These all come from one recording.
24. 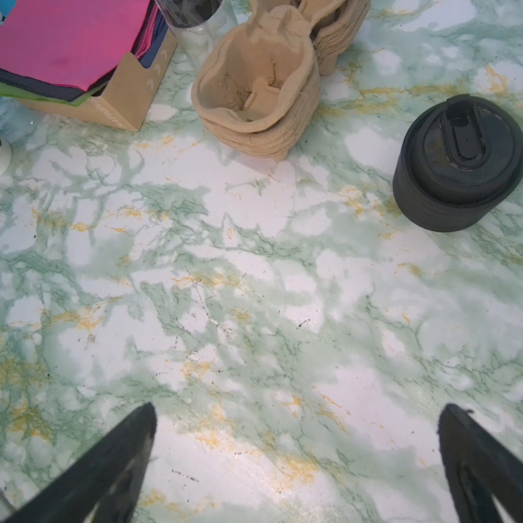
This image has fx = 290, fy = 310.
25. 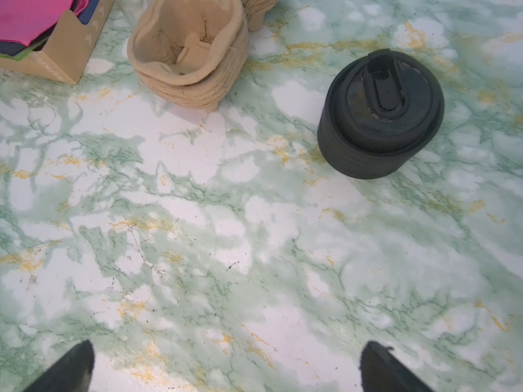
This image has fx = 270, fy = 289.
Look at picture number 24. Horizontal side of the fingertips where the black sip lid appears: right
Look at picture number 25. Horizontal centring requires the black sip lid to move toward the left.
